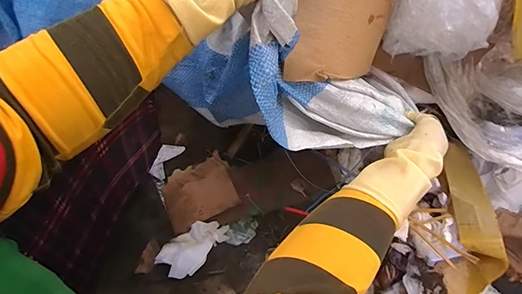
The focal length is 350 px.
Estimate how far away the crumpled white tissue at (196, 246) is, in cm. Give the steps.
Opposite edges: (219, 223), (168, 275)
Physical span ≈ 13.9 cm
Span in pixels = sqrt((219 - 168)^2 + (275 - 223)^2) = 73 px
Distance from the camera = focal length * physical span / span in pixels = 350 * 13.9 / 73 = 66.6 cm
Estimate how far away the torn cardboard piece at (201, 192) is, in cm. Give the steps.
Opposite edges: (165, 207), (230, 176)
Physical span ≈ 14.9 cm
Span in pixels = sqrt((230 - 165)^2 + (207 - 176)^2) = 72 px
Distance from the camera = focal length * physical span / span in pixels = 350 * 14.9 / 72 = 72.4 cm
